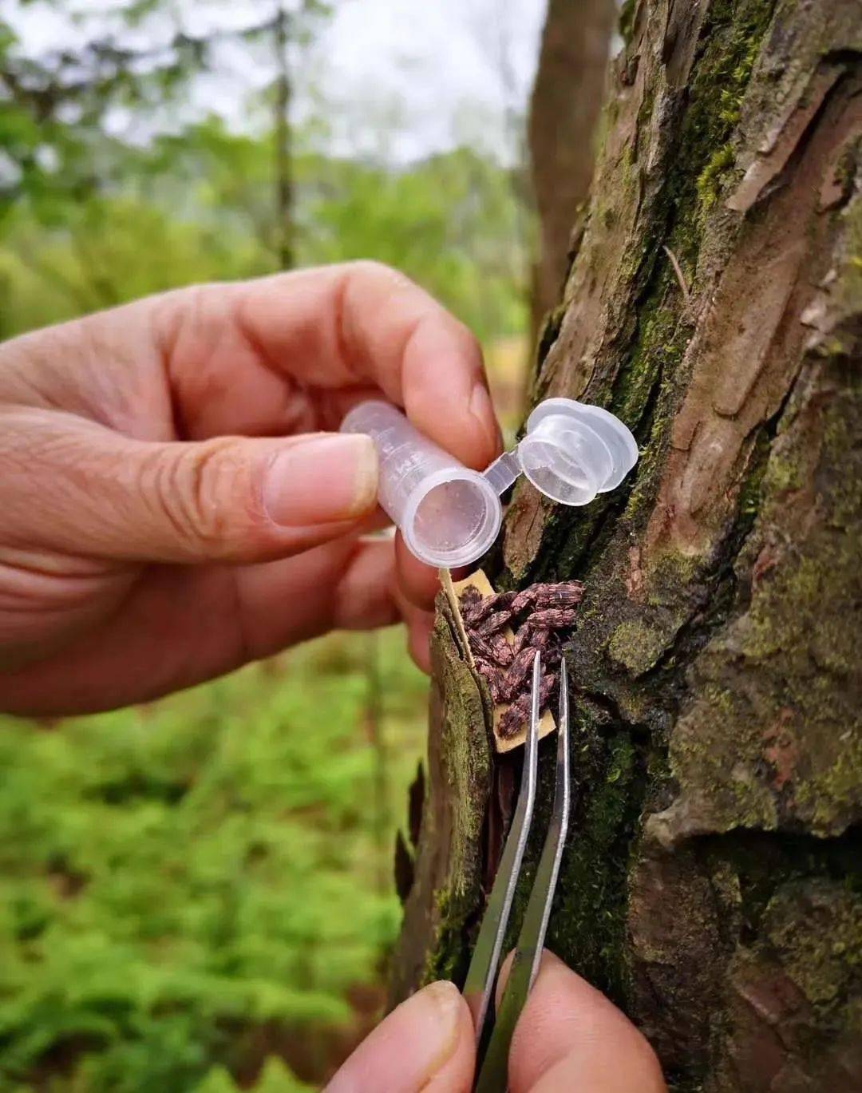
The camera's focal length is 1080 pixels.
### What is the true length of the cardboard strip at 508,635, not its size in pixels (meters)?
0.029 meters

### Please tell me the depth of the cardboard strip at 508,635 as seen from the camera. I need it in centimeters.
16.2 centimeters

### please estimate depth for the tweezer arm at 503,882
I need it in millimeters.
154 millimeters

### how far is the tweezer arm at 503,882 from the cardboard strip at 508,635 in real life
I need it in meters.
0.035 meters

